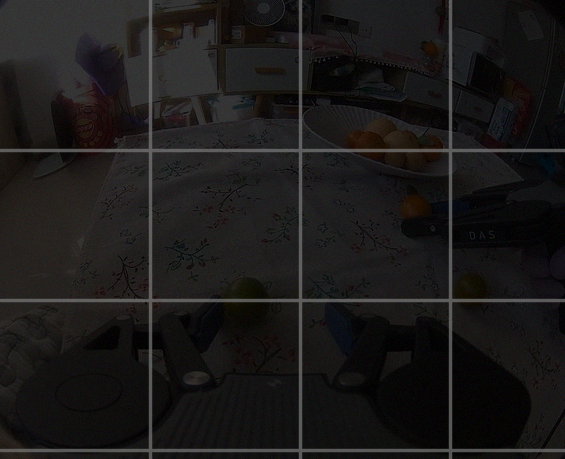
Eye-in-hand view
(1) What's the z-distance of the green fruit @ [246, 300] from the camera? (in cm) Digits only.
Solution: 14.6
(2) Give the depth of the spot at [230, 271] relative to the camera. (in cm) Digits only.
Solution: 18.5
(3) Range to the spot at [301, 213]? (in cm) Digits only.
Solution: 23.7
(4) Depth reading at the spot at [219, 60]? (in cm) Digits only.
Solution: 85.4
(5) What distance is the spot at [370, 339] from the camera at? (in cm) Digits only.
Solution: 8.2
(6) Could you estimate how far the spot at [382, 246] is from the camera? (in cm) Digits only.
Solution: 21.4
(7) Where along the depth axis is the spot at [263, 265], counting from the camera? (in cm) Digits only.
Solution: 19.1
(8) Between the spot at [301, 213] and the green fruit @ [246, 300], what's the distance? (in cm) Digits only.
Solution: 11.6
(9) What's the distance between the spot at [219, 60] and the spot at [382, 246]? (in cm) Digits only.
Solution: 101.9
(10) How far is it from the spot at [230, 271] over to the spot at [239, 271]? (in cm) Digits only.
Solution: 0.6
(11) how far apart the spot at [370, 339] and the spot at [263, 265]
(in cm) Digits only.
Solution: 11.8
